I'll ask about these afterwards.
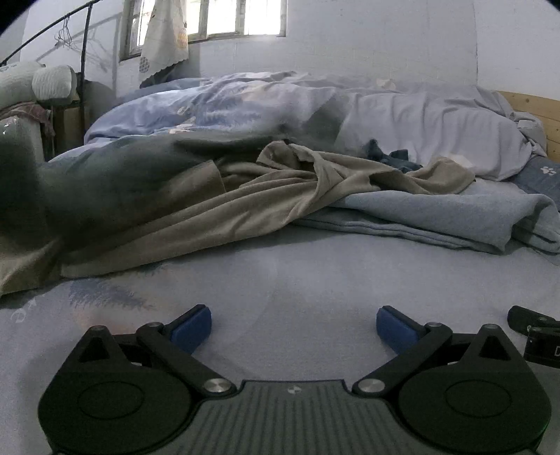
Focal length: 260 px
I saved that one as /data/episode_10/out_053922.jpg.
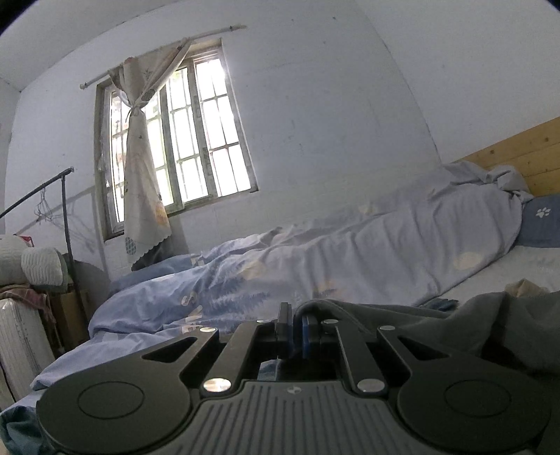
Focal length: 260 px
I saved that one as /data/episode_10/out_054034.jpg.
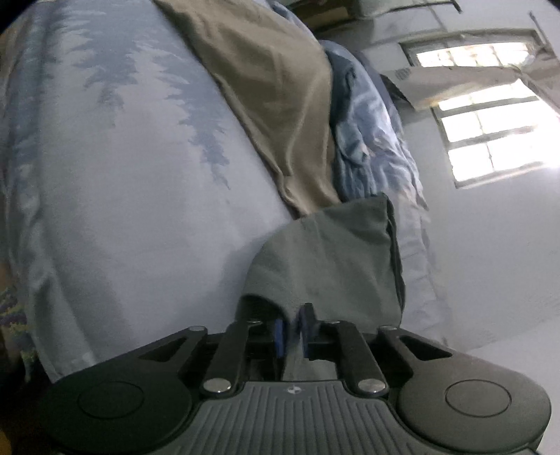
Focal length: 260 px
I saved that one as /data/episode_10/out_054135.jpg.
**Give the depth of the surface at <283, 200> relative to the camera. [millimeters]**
247 millimetres

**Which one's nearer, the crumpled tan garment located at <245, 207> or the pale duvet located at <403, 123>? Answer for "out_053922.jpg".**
the crumpled tan garment

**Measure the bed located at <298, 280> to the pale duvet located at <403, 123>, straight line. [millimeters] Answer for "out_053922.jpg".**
768 millimetres

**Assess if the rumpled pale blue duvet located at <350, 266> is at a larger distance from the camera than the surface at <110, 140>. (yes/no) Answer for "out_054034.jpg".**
no

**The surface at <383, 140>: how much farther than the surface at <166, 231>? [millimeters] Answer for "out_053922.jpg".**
508 millimetres

